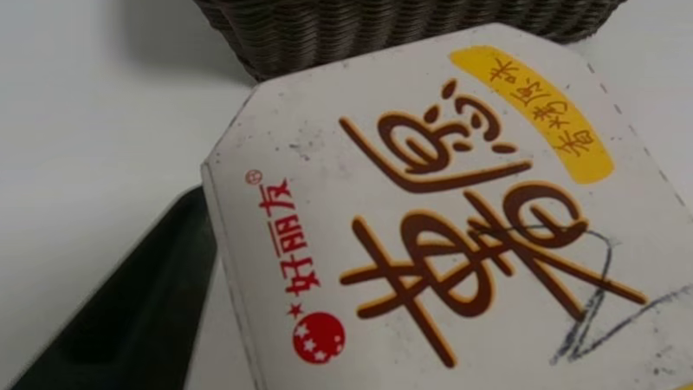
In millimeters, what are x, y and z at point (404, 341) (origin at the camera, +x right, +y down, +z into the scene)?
(7, 17, 64)

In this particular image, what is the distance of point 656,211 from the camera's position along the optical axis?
0.233ft

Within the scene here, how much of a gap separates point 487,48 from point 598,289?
1.56 inches

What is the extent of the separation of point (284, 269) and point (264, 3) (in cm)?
22.1

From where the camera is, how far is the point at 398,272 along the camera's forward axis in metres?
0.07

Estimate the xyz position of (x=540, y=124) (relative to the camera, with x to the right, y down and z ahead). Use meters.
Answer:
(0.027, -0.010, 0.078)

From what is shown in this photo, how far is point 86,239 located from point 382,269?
27.7 centimetres

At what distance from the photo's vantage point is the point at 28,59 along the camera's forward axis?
364 mm

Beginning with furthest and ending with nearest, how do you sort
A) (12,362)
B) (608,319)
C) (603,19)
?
(603,19) → (12,362) → (608,319)

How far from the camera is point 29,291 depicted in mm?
290

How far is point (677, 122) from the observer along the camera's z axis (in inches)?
13.26

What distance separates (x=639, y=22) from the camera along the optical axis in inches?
14.80

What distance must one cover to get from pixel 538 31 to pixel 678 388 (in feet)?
1.02

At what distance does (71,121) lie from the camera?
340 millimetres

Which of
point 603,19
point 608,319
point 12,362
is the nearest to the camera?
point 608,319

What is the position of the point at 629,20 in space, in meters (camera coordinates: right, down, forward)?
(0.194, -0.119, 0.376)

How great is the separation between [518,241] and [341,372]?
2.7 centimetres

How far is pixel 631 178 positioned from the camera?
0.07 meters

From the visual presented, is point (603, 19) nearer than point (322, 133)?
No

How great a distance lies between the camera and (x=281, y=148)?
0.08 m

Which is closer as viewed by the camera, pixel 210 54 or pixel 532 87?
pixel 532 87

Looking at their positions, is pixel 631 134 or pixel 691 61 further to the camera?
pixel 691 61
